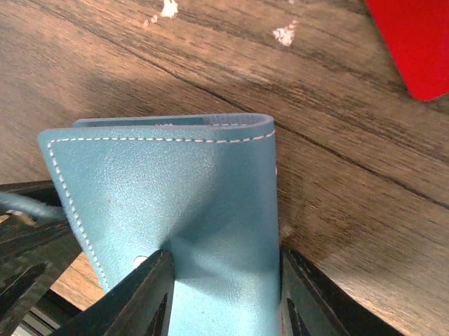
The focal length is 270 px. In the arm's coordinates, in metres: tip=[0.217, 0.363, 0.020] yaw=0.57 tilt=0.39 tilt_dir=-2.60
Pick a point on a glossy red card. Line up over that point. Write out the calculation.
Glossy red card: at (414, 26)
Spot straight below the gripper: (227, 266)
Error right in the picture: about 0.038 m
Error up in the picture: about 0.074 m
Picture right, in the arm's axes = (cos(yaw), sin(yaw)) = (cos(0.57), sin(0.57)) = (0.842, 0.540)
Picture up, in the arm's axes = (-sin(yaw), cos(yaw)) = (-0.540, 0.842)
Move = error right * picture right + error up * picture up = 0.038 * (0.842, 0.540) + 0.074 * (-0.540, 0.842) = (-0.008, 0.083) m
Target = tip + move = (0.217, 0.363) + (-0.008, 0.083) = (0.209, 0.446) m
Distance to move = sqrt((-0.008)^2 + 0.083^2) = 0.083 m
Lined up to begin with (within 0.02 m)? 0.083 >= 0.02, so no
